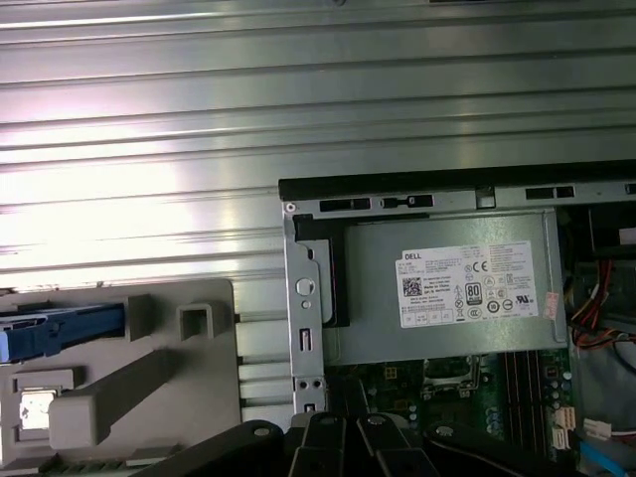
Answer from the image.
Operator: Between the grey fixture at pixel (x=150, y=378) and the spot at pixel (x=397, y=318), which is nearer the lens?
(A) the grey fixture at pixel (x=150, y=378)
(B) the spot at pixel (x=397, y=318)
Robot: (B) the spot at pixel (x=397, y=318)
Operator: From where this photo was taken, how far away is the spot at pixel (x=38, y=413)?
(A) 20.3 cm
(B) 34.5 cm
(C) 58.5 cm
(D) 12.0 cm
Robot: (B) 34.5 cm
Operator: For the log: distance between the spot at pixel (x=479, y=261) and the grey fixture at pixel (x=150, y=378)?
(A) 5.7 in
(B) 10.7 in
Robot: (B) 10.7 in
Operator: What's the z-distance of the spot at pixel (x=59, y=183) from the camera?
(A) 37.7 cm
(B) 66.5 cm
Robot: (A) 37.7 cm
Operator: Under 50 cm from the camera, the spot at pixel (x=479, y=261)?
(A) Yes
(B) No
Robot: (A) Yes
